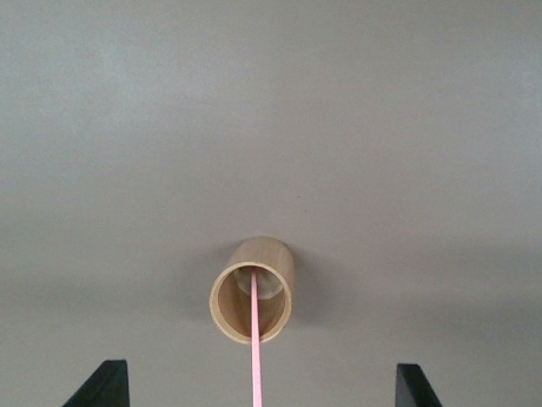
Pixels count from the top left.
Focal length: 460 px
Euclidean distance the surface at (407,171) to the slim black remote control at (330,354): No slim black remote control visible
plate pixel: Not visible
pixel of the tan cup: (271,256)
distance camera to the surface at (507,372): 21.6 inches
camera range to the surface at (504,355): 21.5 inches
